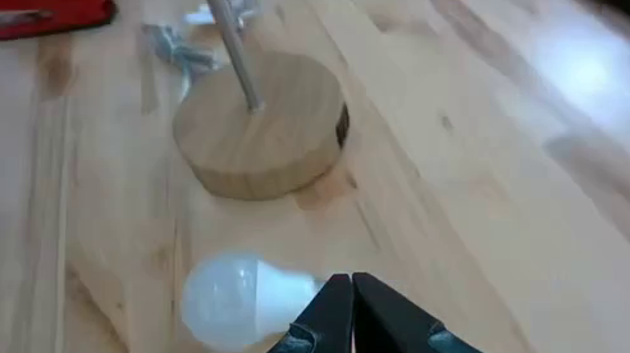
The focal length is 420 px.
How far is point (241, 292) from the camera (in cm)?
23.1
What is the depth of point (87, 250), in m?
0.325
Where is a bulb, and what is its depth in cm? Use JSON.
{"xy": [246, 296], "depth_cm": 23.0}
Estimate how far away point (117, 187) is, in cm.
35.8
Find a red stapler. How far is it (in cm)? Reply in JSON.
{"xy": [24, 14], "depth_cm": 51.5}
